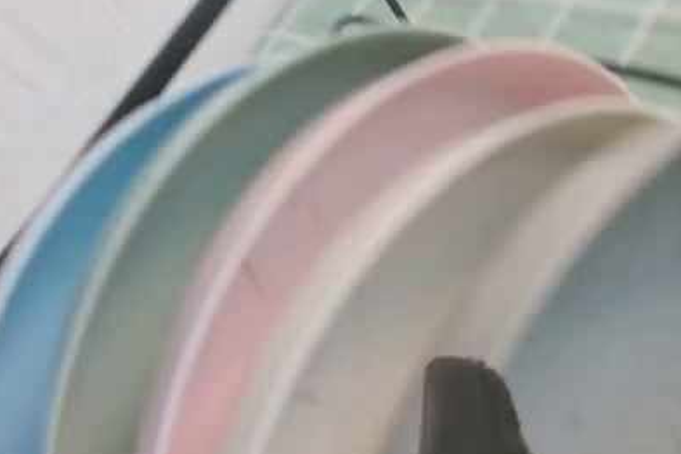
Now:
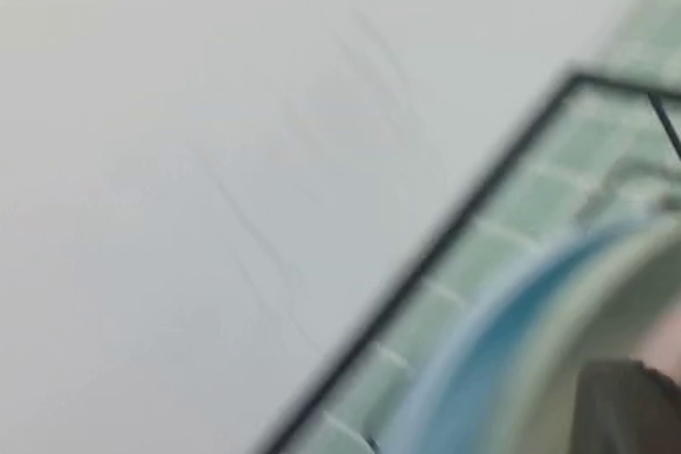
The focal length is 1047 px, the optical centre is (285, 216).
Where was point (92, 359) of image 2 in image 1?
out of view
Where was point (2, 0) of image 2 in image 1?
out of view
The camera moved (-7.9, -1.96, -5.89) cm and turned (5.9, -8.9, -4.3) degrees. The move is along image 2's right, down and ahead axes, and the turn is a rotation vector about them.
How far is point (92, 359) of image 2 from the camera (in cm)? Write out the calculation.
In image 1: out of view, so can't triangulate
Depth by eye ≈ 61.8 cm
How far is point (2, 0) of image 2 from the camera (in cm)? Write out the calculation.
In image 1: out of view, so can't triangulate
Depth by eye ≈ 54.0 cm
